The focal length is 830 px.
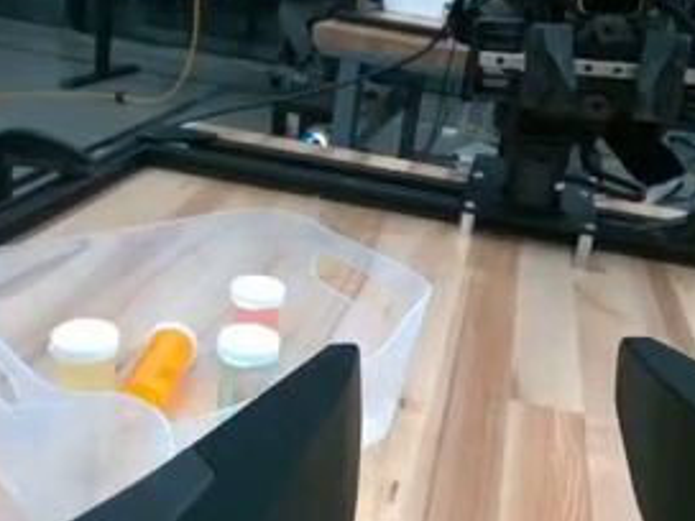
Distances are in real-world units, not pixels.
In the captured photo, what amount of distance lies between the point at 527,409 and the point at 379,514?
0.134 metres

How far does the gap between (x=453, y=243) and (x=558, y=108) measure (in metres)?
0.191

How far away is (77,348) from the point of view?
351 mm

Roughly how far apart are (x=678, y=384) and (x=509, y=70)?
1.707 feet

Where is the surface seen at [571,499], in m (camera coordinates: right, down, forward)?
(0.109, 0.116, 0.400)

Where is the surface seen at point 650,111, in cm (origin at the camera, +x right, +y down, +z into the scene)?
(19.8, -9.8, 52.5)

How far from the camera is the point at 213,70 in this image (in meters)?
4.706

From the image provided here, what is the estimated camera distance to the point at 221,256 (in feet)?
2.042

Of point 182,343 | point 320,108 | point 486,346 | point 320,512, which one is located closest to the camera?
point 320,512

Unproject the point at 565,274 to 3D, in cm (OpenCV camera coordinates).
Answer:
(18.2, 1.1, 67.6)

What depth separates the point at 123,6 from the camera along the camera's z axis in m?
4.729

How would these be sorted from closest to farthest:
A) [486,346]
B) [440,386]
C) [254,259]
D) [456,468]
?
[456,468] → [440,386] → [486,346] → [254,259]

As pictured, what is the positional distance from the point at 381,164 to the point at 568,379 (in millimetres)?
451

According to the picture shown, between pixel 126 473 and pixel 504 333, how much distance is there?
320 mm

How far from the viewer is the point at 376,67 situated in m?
2.245

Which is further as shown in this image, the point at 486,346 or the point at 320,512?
the point at 486,346

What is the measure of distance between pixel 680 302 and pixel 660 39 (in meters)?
0.222

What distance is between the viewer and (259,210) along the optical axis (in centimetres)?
71.0

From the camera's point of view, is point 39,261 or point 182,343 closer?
point 182,343

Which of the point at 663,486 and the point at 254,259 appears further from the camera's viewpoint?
the point at 254,259

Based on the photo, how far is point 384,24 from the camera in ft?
7.393

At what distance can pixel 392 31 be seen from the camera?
216.1 centimetres

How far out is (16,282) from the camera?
1.787ft
